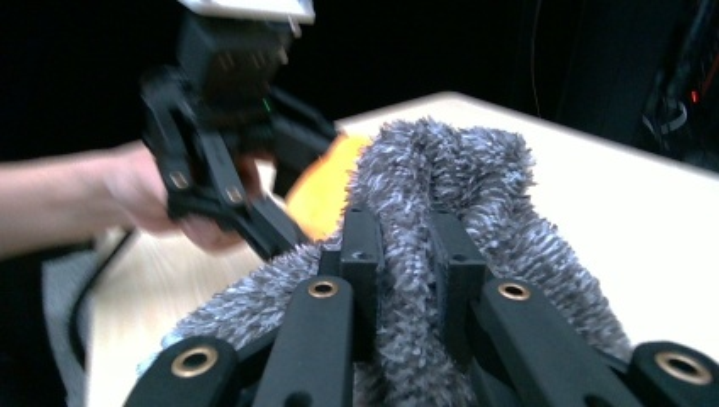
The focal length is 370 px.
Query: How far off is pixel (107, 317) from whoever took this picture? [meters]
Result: I'd say 0.296 m.
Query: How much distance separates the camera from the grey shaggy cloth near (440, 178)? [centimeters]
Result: The camera is 9.5 cm from the grey shaggy cloth near (440, 178).
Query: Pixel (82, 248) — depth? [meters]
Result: 0.360 m, roughly.
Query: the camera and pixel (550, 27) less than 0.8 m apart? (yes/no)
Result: No
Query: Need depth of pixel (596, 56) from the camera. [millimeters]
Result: The depth is 1428 mm.
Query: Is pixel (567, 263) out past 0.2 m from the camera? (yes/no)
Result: No
